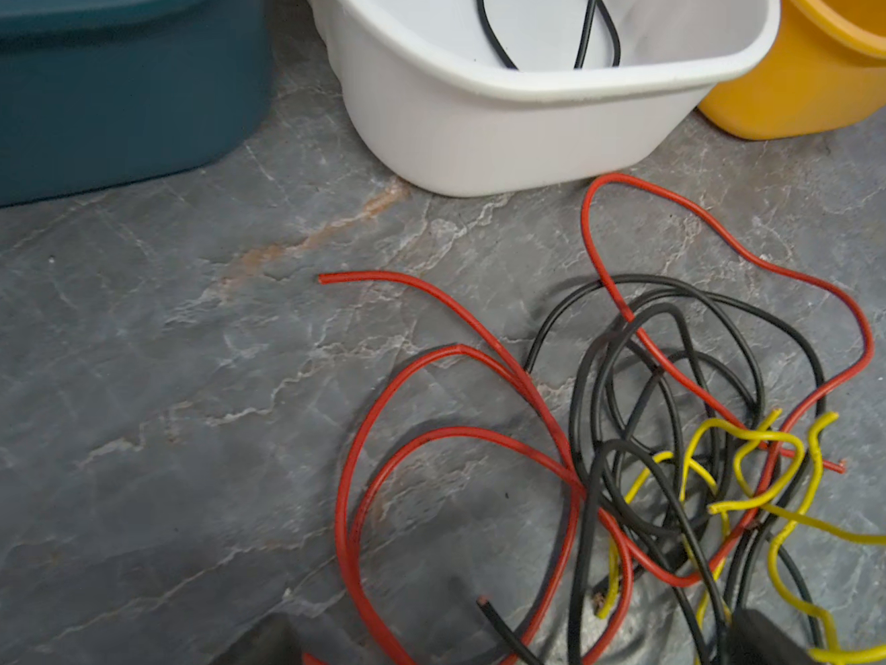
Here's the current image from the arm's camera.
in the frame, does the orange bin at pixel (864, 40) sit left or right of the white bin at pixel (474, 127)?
Right
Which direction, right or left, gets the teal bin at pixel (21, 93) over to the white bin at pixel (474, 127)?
Right
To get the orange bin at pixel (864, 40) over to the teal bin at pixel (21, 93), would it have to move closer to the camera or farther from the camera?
Closer
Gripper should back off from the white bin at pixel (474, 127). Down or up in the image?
Down
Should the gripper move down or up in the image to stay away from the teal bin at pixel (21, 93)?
Down
